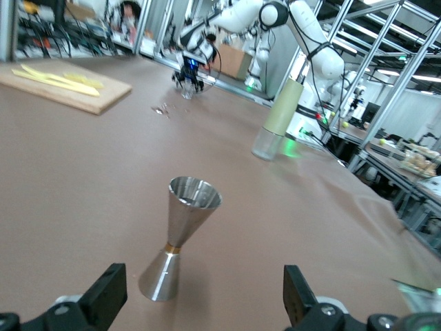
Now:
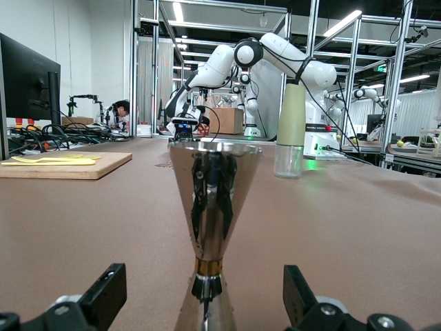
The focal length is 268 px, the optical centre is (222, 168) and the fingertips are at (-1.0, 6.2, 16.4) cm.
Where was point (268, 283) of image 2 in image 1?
[209, 254]
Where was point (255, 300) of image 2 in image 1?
[197, 263]
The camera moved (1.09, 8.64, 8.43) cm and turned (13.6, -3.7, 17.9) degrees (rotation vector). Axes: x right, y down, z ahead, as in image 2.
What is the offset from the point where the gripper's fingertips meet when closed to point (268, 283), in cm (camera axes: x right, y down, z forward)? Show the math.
Match in image 1: (209, 254)
Lens distortion: small
Without the rotation = (209, 254) rotated by (-13.6, 3.7, -17.9) degrees = (267, 328)
Disparity in y = 328 - 283 = 45 px
Pixels from centre = 328 - 168 = 160 px
Depth = (focal length * move down - pixels from centre * move ahead) / disparity = (268 * 8.64 - 160 * 8.43) / 45 = (2315.52 - 1348.8) / 45 = 966.72 / 45 = 21.5 cm
Right of the camera = (x - centre x) * depth / focal length = (268 - 222) * 21.5 / 268 = 3.7 cm
Down from the camera = (y - centre y) * depth / focal length = (283 - 168) * 21.5 / 268 = 9.2 cm
From the fingertips = (right, down, depth) - fingertips = (3.7, 9.2, 21.5) - (-1.0, 6.2, 16.4) = (4.7, 3.0, 5.1) cm
Between the fingers? no
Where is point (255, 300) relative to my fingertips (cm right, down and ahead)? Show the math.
Match in image 1: (197, 263)
Lens distortion: small
Without the rotation = (197, 263) rotated by (-13.6, 3.7, -17.9) degrees = (257, 343)
Disparity in y = 343 - 300 = 43 px
Pixels from centre = 343 - 168 = 175 px
Depth = (focal length * move down - pixels from centre * move ahead) / disparity = (268 * 8.64 - 175 * 8.43) / 43 = (2315.52 - 1475.25) / 43 = 840.27 / 43 = 19.5 cm
Right of the camera = (x - centre x) * depth / focal length = (255 - 222) * 19.5 / 268 = 2.4 cm
Down from the camera = (y - centre y) * depth / focal length = (300 - 168) * 19.5 / 268 = 9.6 cm
From the fingertips = (right, down, depth) - fingertips = (2.4, 9.6, 19.5) - (-1.0, 6.2, 16.4) = (3.4, 3.4, 3.1) cm
Between the fingers? no
